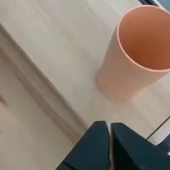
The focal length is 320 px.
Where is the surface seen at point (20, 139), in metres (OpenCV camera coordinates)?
(-0.088, 0.073, 0.434)

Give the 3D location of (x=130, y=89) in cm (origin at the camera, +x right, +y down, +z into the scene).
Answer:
(5.3, 0.5, 37.5)

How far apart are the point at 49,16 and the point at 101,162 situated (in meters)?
0.403

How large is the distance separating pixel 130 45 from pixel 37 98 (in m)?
0.159

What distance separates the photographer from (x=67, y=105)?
0.424 metres

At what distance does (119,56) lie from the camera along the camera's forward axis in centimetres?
32.3

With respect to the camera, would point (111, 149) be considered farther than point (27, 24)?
No

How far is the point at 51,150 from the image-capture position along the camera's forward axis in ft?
1.429

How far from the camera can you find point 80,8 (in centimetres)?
47.0

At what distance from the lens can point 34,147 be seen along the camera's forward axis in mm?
433

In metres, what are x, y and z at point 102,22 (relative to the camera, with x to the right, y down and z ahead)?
(0.025, -0.093, 0.469)

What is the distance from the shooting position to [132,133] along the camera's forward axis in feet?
0.316

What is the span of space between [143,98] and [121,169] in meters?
0.356

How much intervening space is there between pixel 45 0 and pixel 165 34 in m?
0.198

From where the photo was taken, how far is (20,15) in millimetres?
449

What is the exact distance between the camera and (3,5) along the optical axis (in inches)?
17.68

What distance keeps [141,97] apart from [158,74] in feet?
0.414

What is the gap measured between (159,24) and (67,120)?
191mm

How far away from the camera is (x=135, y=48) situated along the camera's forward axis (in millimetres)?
384
